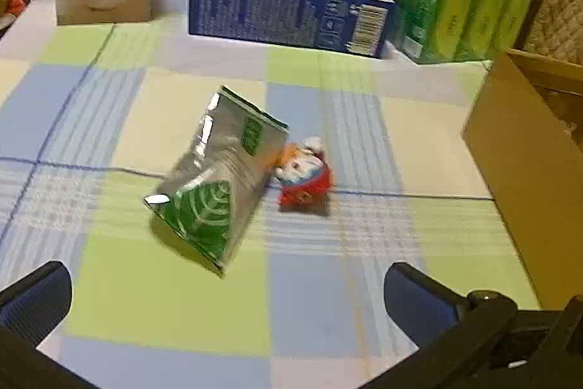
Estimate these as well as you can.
Question: Does the packet at <207, 199> measure less than 3.7 cm from side to side? Answer yes or no.
Answer: no

Question: how far apart the packet at <207, 199> and the blue box at <225, 6>
Answer in centimeters.
Answer: around 33.1 cm

Question: Which has the lower depth value, the packet at <207, 199> or the blue box?
Answer: the packet

